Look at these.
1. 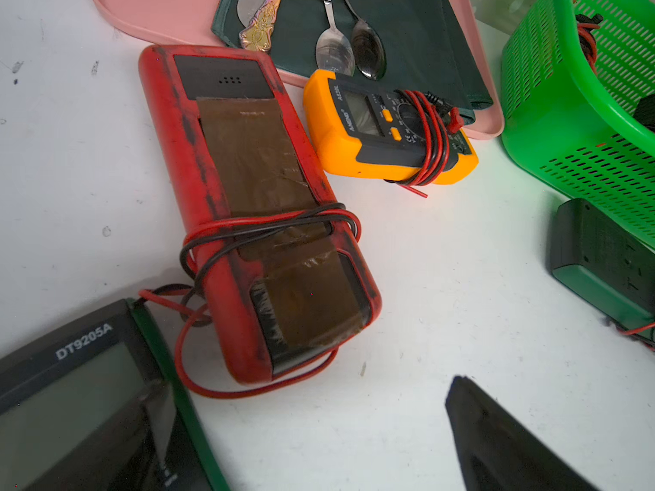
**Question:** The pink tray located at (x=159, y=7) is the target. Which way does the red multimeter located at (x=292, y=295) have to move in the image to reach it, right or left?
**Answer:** Left.

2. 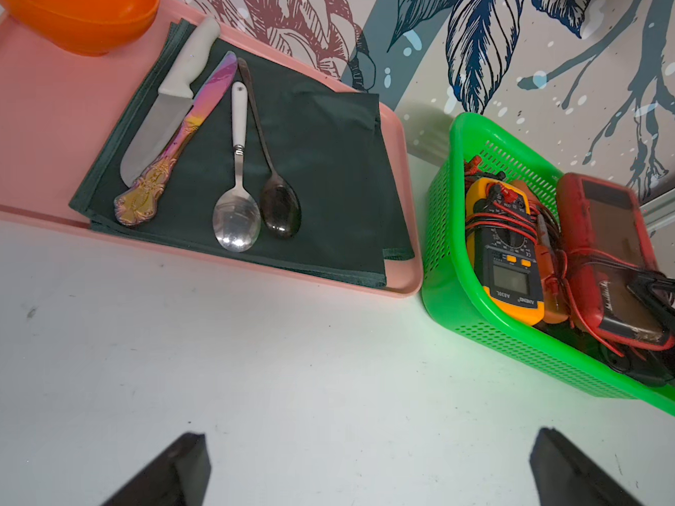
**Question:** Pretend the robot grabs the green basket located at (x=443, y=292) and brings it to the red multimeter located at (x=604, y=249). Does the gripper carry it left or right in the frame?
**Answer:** Right.

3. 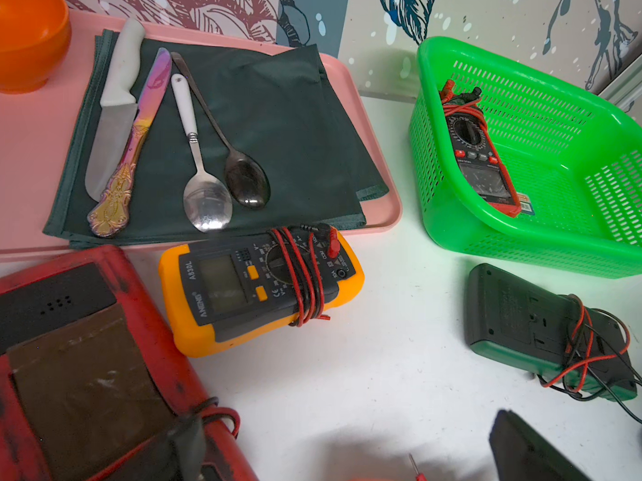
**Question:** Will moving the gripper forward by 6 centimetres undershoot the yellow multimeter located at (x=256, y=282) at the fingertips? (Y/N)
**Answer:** Y.

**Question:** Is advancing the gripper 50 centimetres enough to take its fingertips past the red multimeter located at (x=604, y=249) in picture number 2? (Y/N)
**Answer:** Y.

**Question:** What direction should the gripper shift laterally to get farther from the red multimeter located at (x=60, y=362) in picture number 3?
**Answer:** Right.

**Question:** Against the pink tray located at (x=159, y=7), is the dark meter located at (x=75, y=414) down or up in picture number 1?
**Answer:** Down.

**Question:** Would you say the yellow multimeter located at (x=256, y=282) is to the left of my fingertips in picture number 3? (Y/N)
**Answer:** Y.

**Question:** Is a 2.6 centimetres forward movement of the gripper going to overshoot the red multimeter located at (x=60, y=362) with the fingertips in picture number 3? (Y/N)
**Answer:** N.

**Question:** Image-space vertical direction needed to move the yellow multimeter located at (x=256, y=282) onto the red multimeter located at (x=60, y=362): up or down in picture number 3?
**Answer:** Down.

